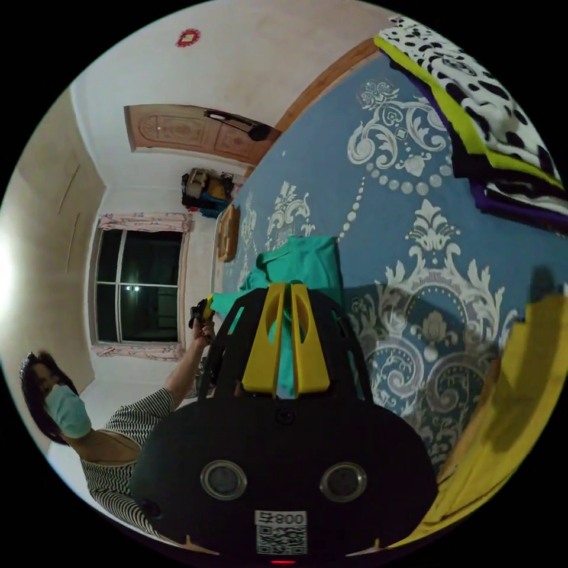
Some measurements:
Work out how far pixel (266,174) is from the camera's viewpoint. (Unit: feet)
2.5 feet.
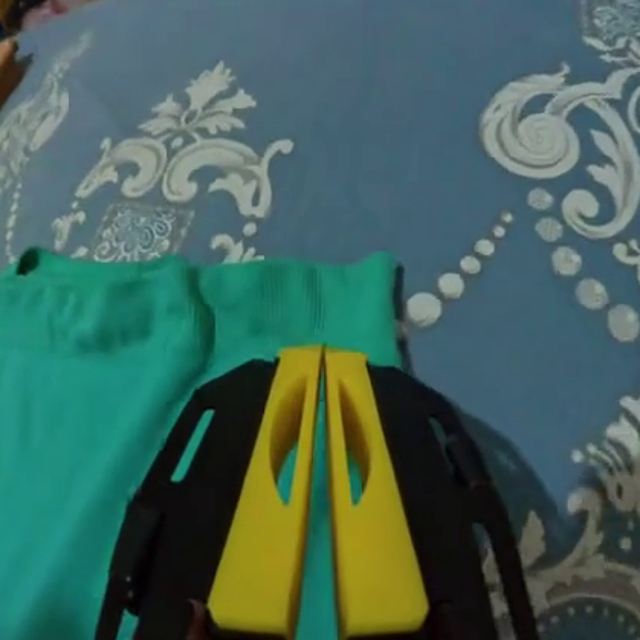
Work out how far pixel (631,307) is from the camera's viewpoint. (Unit: feet)
0.8 feet.
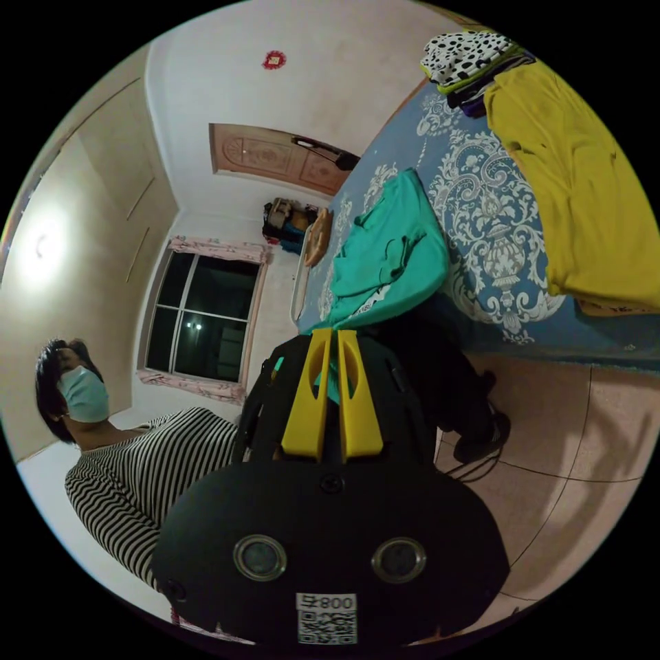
Work out how far pixel (298,197) is from the camera's viewpoint. (Unit: feet)
11.1 feet.
